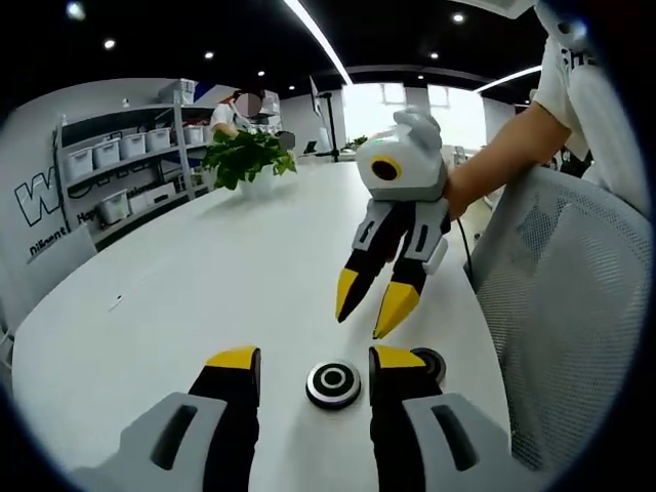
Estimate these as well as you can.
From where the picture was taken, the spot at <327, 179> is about 101.6 cm away.
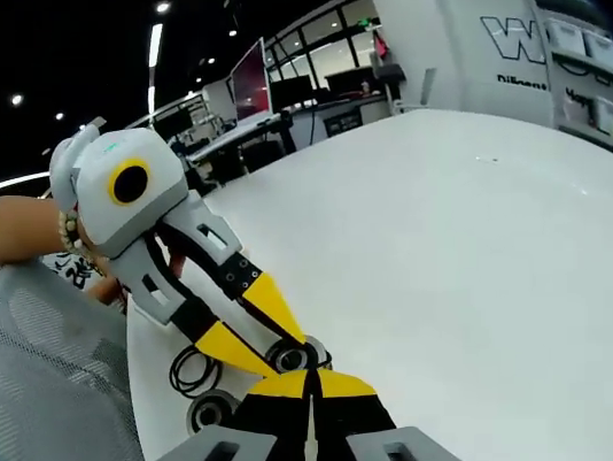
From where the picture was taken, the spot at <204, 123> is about 277.8 cm away.
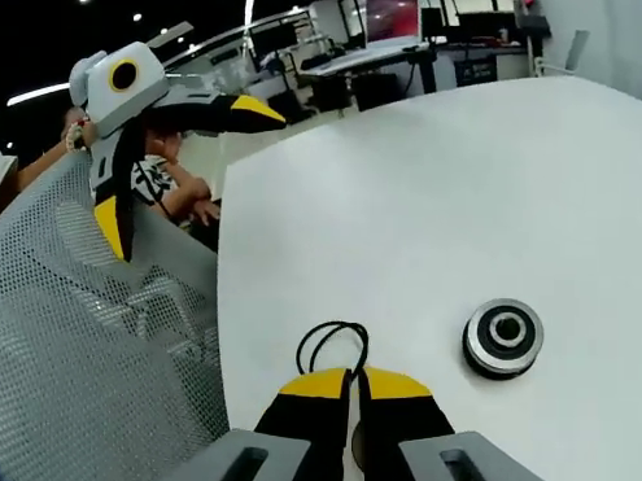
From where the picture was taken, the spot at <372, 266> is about 19.2 cm away.
